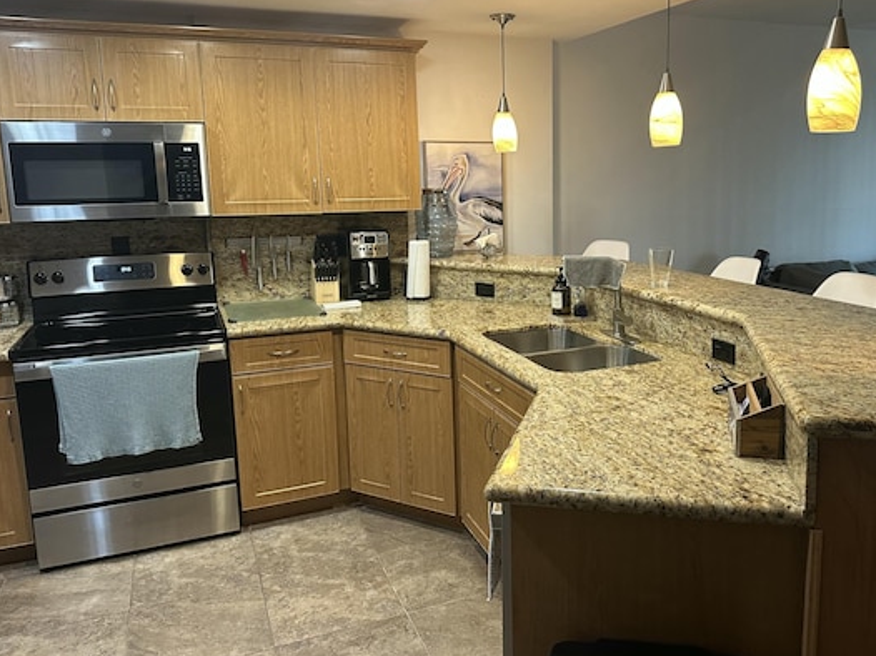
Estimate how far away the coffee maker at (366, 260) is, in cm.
374.4
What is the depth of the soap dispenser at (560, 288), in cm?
329.6
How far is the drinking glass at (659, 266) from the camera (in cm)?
294.1
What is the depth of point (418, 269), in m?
3.713
